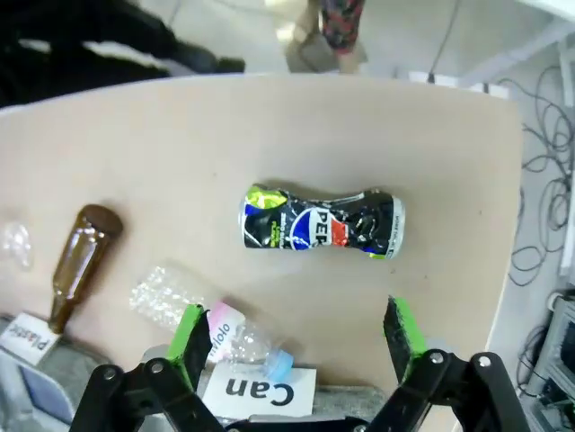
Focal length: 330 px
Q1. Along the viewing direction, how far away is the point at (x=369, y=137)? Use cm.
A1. roughly 28.2 centimetres

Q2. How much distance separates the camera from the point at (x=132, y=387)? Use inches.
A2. roughly 3.3 inches

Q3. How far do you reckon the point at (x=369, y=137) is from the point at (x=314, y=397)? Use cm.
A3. roughly 25.6 centimetres

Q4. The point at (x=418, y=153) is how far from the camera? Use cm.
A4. roughly 27.9 centimetres

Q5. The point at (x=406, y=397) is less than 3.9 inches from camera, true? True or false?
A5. true

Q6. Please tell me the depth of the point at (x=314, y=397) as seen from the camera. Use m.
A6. roughly 0.294 metres

